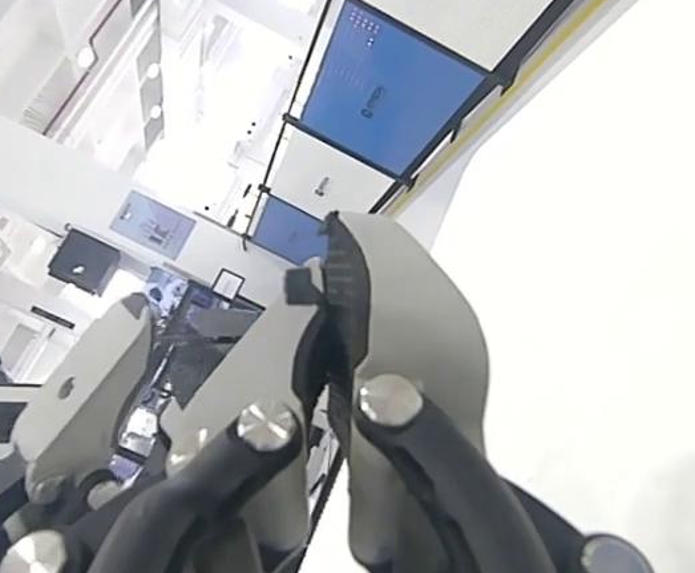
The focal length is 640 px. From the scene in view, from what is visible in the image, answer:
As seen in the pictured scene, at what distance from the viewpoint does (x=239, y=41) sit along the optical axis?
7.70m

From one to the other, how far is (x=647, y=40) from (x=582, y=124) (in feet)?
0.22

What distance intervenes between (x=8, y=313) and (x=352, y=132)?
615.1cm

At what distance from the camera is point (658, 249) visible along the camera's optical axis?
0.30 meters

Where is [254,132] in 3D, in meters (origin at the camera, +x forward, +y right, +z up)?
(7.586, -1.122, 1.984)

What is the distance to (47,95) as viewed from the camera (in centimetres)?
730.3

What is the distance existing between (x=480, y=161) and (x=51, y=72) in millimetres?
7883

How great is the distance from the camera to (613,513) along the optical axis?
249mm

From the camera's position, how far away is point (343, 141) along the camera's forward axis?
392.2 centimetres

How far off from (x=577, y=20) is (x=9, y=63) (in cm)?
661.6

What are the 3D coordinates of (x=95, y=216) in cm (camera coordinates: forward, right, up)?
(528.5, -221.1, 64.1)

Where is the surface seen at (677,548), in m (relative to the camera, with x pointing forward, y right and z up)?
(0.213, 0.117, -0.091)

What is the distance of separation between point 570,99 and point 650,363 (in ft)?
0.98

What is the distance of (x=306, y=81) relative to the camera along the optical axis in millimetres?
3577

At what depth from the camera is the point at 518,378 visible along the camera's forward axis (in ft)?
1.21

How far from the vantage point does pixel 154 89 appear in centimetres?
764.5

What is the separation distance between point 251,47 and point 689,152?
320.41 inches

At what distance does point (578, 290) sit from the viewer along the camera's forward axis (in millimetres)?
351
